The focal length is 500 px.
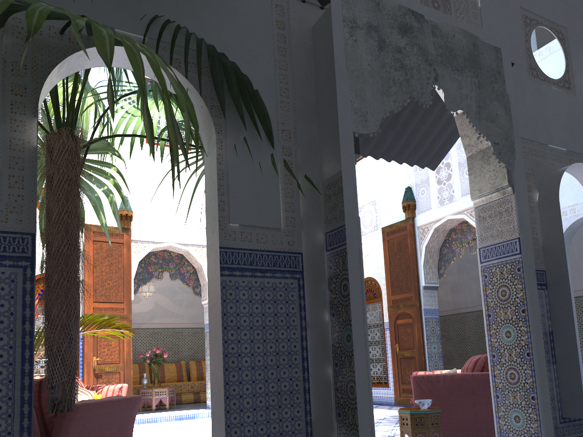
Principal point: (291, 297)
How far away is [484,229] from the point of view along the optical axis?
2.92 m

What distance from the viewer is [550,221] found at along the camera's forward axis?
10.5 ft

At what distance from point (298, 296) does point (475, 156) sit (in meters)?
1.48

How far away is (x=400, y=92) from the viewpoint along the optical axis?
2.40 meters

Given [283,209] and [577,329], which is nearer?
[283,209]

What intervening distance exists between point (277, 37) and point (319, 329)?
1.44m

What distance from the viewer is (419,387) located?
382 cm

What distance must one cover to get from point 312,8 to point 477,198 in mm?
1394

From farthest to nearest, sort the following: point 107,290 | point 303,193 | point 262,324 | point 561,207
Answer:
point 107,290 > point 561,207 > point 303,193 > point 262,324

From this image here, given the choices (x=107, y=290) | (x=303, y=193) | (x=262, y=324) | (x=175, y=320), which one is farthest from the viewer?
(x=175, y=320)

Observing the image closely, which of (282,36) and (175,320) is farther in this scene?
(175,320)

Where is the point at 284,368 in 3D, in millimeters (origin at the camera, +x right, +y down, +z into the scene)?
(-32, 316, 2215)

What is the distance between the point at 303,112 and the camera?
248cm

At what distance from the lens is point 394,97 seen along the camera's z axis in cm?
238

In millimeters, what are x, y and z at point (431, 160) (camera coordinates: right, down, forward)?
(1077, -1053, 3844)

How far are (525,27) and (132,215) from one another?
488cm

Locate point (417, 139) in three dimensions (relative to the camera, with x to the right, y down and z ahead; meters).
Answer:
(0.90, -1.13, 3.57)

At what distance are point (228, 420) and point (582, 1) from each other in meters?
4.24

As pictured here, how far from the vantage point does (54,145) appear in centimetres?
220

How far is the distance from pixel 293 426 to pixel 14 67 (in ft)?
5.88

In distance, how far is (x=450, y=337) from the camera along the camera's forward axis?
912 centimetres

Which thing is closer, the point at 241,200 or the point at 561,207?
the point at 241,200

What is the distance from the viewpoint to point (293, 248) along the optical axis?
2.32 m
